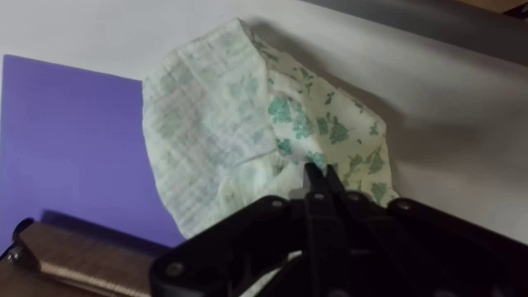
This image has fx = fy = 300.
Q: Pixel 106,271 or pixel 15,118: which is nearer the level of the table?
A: Pixel 15,118
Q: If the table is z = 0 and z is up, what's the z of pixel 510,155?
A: Roughly 0.0 cm
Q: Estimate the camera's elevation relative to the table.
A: Roughly 24.8 cm
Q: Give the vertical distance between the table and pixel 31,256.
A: Roughly 4.4 cm
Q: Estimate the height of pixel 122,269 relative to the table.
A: Roughly 3.2 cm
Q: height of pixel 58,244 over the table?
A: Roughly 3.0 cm
